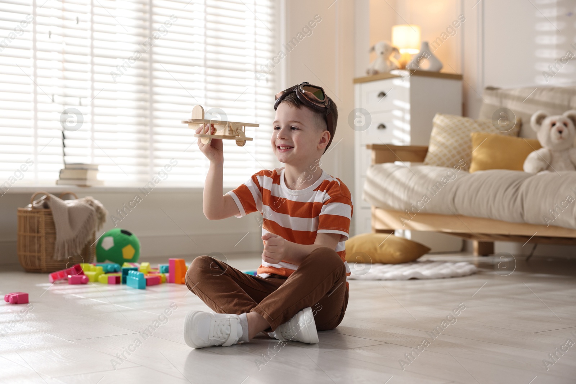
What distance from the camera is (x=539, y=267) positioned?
2.71 m

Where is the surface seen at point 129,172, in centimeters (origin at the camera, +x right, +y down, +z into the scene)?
(-90, -11, 329)

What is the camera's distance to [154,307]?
5.34ft

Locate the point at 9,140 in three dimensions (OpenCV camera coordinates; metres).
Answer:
(-1.40, -0.26, 2.92)

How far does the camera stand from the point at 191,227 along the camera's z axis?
3.44 metres

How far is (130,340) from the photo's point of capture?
120cm

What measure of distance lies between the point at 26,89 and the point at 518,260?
270 centimetres

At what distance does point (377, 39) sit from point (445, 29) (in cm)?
46

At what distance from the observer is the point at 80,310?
158cm

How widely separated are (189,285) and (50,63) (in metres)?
2.25

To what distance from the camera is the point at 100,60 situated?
3195 millimetres

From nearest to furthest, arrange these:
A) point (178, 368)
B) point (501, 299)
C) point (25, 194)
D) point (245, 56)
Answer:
1. point (178, 368)
2. point (501, 299)
3. point (25, 194)
4. point (245, 56)

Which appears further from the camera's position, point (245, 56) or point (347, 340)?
point (245, 56)

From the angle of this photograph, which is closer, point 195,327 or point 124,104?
point 195,327

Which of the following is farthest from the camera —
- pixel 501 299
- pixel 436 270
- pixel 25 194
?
pixel 25 194

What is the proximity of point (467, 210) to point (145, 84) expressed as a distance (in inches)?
76.6

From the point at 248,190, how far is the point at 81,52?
2200 mm

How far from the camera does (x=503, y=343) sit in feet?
3.89

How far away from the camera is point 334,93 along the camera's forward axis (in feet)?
13.1

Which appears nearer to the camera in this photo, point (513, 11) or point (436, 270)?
point (436, 270)

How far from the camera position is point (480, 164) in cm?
281

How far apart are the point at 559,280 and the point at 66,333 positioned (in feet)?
5.96

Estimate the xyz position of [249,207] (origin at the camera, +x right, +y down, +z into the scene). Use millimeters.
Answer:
(-89, 35, 1342)
